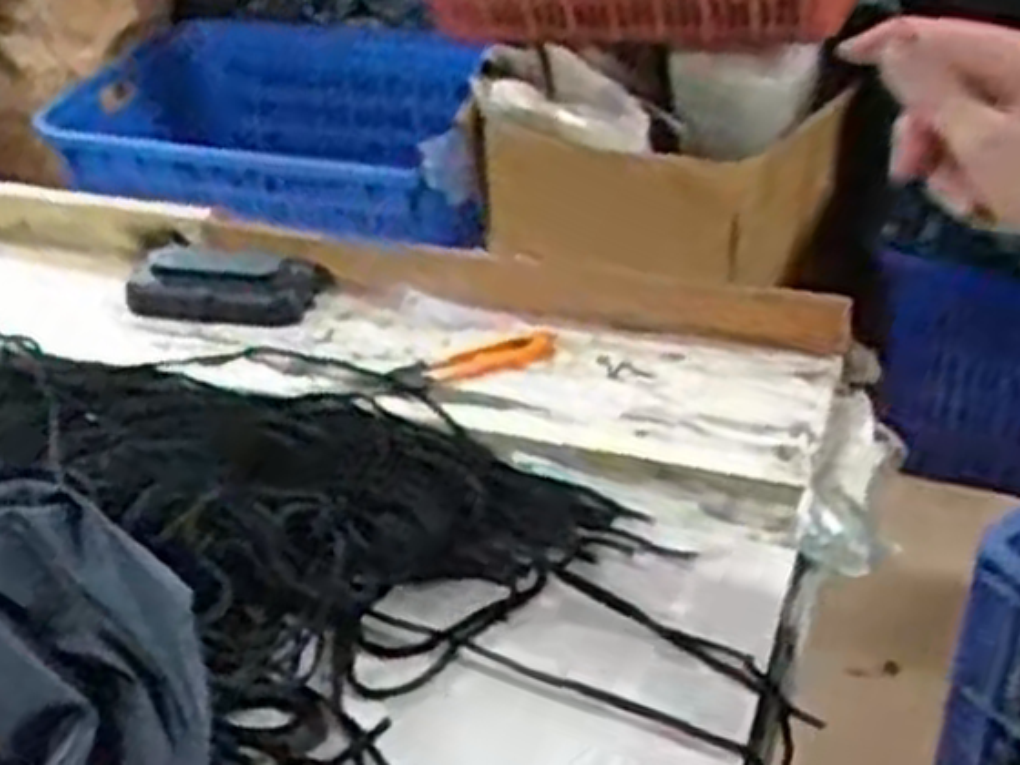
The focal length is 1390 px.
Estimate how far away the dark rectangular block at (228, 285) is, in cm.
81.2
